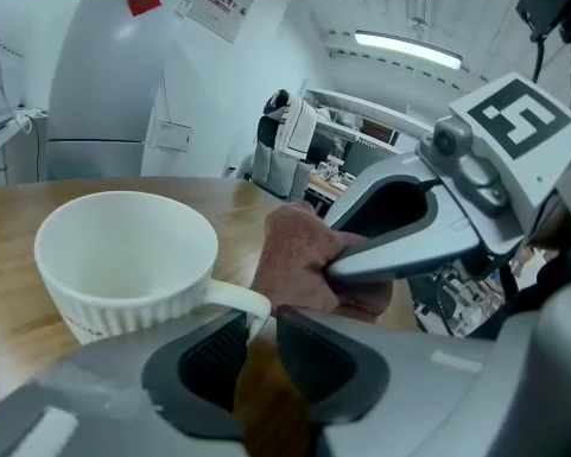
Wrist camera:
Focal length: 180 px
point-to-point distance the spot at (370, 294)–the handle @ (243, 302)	99 mm
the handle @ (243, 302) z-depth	98 mm
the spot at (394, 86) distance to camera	2173 mm
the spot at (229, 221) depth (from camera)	317 mm
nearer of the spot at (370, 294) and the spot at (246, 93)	The spot at (370, 294)
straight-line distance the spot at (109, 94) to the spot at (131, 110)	140 mm
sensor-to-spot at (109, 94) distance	434 mm
